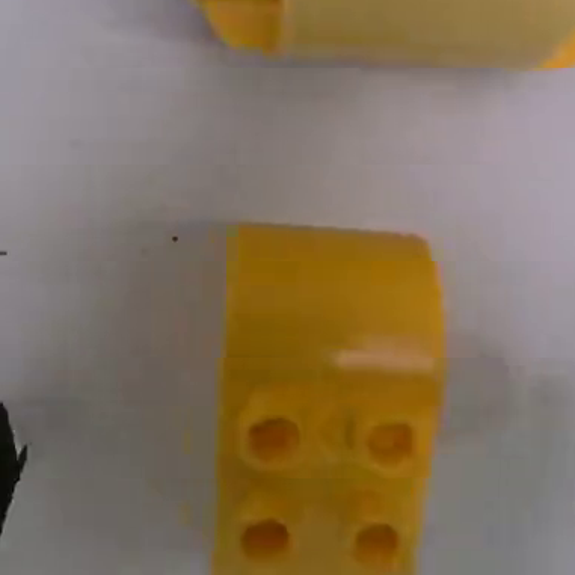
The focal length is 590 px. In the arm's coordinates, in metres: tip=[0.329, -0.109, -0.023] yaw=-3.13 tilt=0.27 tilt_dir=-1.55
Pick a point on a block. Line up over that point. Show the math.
Block: pixel (331, 379)
Spot straight below the gripper: (302, 432)
Gap right in the picture ≈ 0.004 m
Gap up in the picture ≈ 0.015 m
Picture right, in the arm's axes = (cos(yaw), sin(yaw)) = (cos(-3.13), sin(-3.13)) = (-1.000, -0.012)
Picture up, in the arm's axes = (-sin(yaw), cos(yaw)) = (0.012, -1.000)
Move = gap right × picture right + gap up × picture up = 0.004 × (-1.000, -0.012) + 0.015 × (0.012, -1.000) = (-0.004, -0.015) m
Target = tip + move = (0.329, -0.109) + (-0.004, -0.015) = (0.325, -0.124) m
Length of the move = √((-0.004)² + (-0.015)²) = 0.016 m
Lined up before moving (within 0.02 m)? 0.016 < 0.02, so yes
